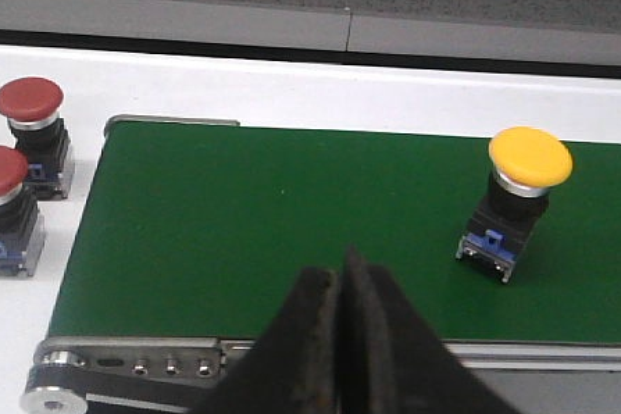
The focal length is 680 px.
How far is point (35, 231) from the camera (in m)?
0.406
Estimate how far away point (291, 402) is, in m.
0.071
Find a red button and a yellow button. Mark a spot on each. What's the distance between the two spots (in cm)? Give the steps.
Red button: pixel (25, 100), depth: about 41.1 cm
Yellow button: pixel (525, 153), depth: about 32.9 cm
Difference across the image: about 27.8 cm
Depth difference = 41.1 - 32.9 = 8.2 cm
Distance = sqrt(difference across the image^2 + depth difference^2) = sqrt(27.8^2 + 8.2^2) = 29.0 cm
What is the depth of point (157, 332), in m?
0.315
